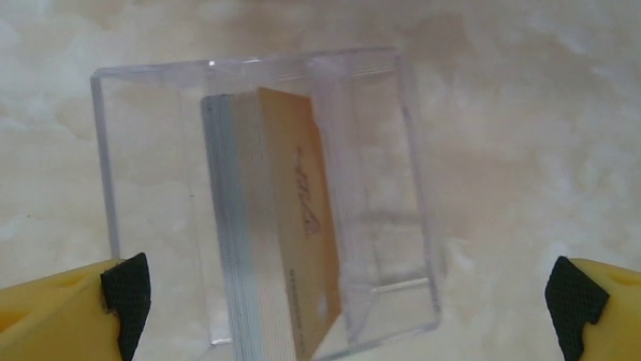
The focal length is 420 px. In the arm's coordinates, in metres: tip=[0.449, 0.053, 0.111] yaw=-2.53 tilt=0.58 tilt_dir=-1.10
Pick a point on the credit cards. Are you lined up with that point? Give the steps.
Credit cards: pixel (285, 213)
Where the gripper would land: (327, 233)
Error right in the image ~ -0.015 m
Error up in the image ~ 0.012 m
Image right, in the arm's axes = (cos(yaw), sin(yaw)) = (cos(-2.53), sin(-2.53)) = (-0.819, -0.574)
Image up, in the arm's axes = (-sin(yaw), cos(yaw)) = (0.574, -0.819)
Move = error right * image right + error up * image up = -0.015 * (-0.819, -0.574) + 0.012 * (0.574, -0.819) = (0.019, -0.001) m
New position = tip + move = (0.449, 0.053) + (0.019, -0.001) = (0.468, 0.052) m
Length of the move = sqrt(0.019**2 + (-0.001)**2) = 0.019 m
Lined up (within 0.02 m)? 0.019 < 0.02, so yes
